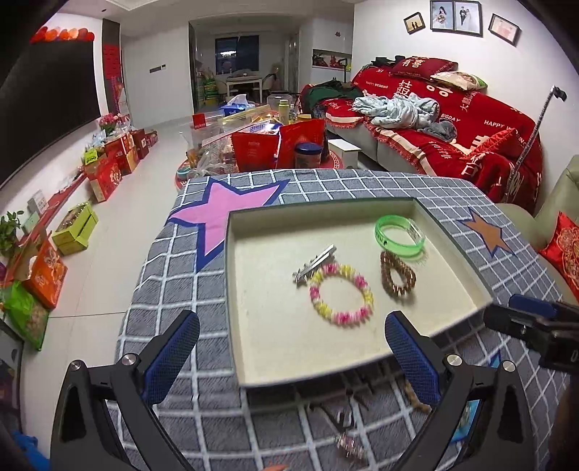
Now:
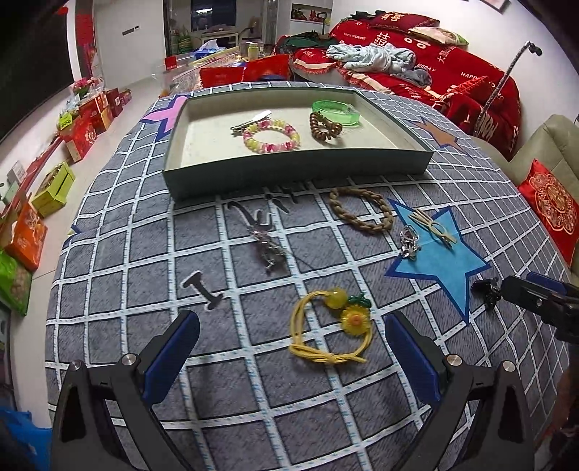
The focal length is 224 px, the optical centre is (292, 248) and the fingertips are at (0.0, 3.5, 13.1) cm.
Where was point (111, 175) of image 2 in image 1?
[149, 317]
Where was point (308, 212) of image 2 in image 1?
[385, 405]
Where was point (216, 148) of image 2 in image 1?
[279, 306]
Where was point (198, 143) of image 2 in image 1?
[254, 293]
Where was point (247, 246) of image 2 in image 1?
[332, 447]
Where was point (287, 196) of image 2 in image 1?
[366, 387]
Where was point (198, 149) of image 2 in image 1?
[256, 307]
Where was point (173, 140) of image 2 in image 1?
[229, 301]
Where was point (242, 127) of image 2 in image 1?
[307, 274]
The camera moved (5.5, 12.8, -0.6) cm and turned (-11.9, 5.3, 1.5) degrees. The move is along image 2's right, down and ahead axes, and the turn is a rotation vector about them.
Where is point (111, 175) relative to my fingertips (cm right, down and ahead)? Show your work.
Match in image 1: (149, 317)
Lens distortion: too large to triangulate
Depth ≈ 20.1 cm
Right of the camera ≈ -22.7 cm
Down from the camera ≈ -9.1 cm
From the fingertips = (right, down, depth) − fingertips = (-22.7, -9.1, 20.1) − (0.0, 3.5, 13.1) = (-22.7, -12.6, 7.0) cm
Is that point where the fingertips would close? no
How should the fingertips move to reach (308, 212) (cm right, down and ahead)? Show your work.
Match in image 1: (385, 405)
Lens distortion: too large to triangulate
Depth ≈ 18.3 cm
Right of the camera = (x − centre x) × depth / focal length = (308 − 292) × 18.3 / 224 = 1.3 cm
Down from the camera = (y − centre y) × depth / focal length = (212 − 248) × 18.3 / 224 = -2.9 cm
From the fingertips = (right, down, depth) − fingertips = (1.3, -2.9, 18.3) − (0.0, 3.5, 13.1) = (1.3, -6.4, 5.2) cm
Is that point where the fingertips would close? no
